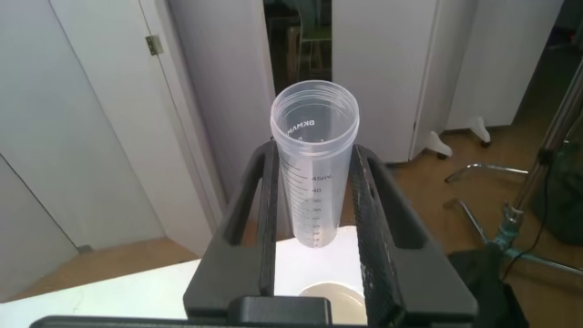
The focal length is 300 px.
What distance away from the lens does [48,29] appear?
85.9cm

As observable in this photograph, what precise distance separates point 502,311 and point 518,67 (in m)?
1.308

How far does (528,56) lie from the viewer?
1510 mm

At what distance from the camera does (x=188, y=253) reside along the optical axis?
1.317m

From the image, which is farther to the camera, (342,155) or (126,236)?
(126,236)

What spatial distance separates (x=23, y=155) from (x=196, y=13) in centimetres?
83.6

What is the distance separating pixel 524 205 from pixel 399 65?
0.719m

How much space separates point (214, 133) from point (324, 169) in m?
0.995

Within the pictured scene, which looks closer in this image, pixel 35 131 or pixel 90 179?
pixel 35 131

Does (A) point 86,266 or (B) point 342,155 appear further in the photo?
(A) point 86,266

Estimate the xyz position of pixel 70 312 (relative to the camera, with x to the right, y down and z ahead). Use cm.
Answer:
(-26.2, 17.3, 35.1)

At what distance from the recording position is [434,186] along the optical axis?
4.816 ft

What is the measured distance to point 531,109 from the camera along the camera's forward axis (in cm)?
189.4

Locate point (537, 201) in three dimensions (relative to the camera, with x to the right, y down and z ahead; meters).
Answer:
(1.053, 0.146, 1.238)

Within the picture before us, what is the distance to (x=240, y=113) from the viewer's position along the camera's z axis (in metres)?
1.008

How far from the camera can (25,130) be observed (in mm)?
1009

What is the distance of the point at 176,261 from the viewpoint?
1293mm

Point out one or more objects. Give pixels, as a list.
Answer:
- empty graduated clear tube (314, 164)
